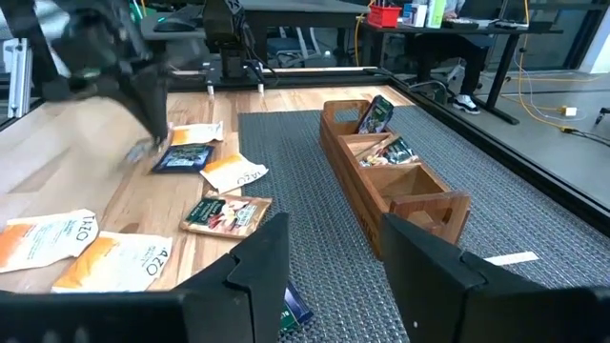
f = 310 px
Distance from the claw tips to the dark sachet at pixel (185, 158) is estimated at 355 millimeters.
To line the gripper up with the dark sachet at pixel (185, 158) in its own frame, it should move 178 millimeters left and 72 millimeters down.
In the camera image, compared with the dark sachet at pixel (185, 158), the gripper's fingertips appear lower.
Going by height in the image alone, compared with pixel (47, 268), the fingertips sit higher.
